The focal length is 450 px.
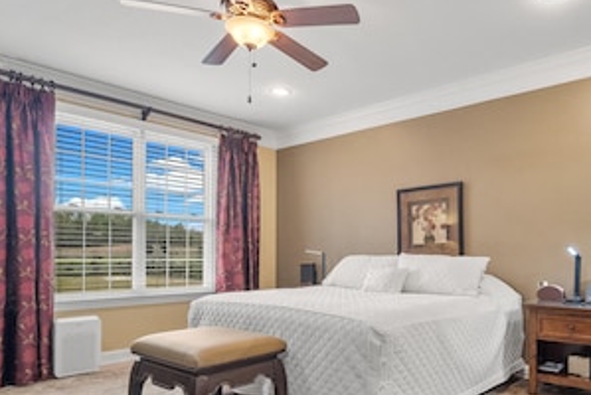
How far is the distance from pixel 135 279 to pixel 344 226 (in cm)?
217

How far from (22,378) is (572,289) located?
4278 millimetres

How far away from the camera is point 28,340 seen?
3.94m

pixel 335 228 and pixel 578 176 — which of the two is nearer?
pixel 578 176

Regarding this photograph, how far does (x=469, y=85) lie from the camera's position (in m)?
3.93

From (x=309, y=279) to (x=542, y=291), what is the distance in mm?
2633

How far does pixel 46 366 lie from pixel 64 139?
1969mm

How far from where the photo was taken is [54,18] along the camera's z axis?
139 inches

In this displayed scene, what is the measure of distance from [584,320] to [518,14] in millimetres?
2046

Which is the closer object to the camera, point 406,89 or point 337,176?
point 406,89

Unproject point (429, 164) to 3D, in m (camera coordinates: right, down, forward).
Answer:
(1.32, -0.30, 4.21)

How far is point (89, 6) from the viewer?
3.32 meters

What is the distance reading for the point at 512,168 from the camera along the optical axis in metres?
3.55

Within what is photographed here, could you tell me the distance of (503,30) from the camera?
304cm

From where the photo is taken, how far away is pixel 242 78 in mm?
4293

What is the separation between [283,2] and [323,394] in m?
2.33

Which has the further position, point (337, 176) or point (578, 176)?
point (337, 176)

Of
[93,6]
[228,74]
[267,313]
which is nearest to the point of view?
[267,313]

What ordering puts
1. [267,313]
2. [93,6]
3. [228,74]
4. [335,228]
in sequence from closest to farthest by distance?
1. [267,313]
2. [93,6]
3. [228,74]
4. [335,228]

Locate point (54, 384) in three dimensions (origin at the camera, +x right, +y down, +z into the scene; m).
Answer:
(-1.80, 1.49, 3.86)

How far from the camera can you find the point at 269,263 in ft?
19.0

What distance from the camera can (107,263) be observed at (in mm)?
4729

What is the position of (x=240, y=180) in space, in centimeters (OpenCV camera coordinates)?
(-53, -15, 543)
